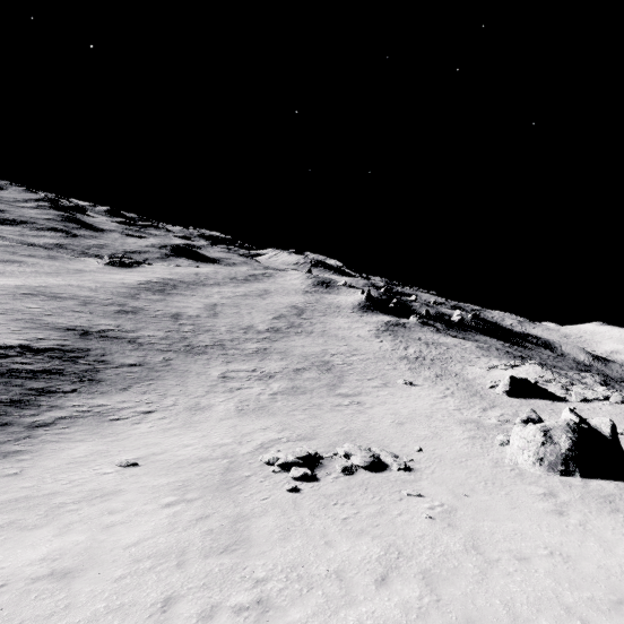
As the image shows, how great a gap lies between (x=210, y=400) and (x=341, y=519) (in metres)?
18.3

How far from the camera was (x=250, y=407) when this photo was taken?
27.5 m

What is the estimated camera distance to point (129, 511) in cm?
1233

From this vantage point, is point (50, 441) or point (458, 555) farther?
point (50, 441)

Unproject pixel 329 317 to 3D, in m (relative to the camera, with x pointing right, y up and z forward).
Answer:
(3.69, -1.46, 78.50)

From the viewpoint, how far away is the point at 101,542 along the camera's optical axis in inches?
416

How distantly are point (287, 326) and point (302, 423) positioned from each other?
40.7m

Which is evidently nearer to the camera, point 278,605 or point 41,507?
point 278,605

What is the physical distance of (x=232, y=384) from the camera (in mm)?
33297

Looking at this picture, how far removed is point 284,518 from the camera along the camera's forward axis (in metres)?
12.2

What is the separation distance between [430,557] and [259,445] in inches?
442

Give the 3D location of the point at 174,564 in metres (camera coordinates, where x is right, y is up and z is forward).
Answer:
(-3.71, -6.85, 9.67)

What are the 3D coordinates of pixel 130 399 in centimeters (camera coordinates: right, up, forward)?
(-1305, -640, 2563)

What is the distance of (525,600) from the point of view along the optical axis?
8.53 metres

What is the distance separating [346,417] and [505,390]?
826 inches

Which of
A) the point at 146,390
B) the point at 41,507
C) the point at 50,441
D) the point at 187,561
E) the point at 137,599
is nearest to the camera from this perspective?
the point at 137,599

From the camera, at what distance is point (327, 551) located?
10.4 m

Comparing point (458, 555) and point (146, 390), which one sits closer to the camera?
point (458, 555)

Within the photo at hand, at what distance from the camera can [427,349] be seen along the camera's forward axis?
59.9m

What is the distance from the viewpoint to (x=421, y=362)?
2030 inches

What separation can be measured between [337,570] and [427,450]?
1182 cm

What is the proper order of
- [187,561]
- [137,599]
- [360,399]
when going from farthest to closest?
[360,399] > [187,561] > [137,599]

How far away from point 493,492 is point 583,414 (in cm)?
2430
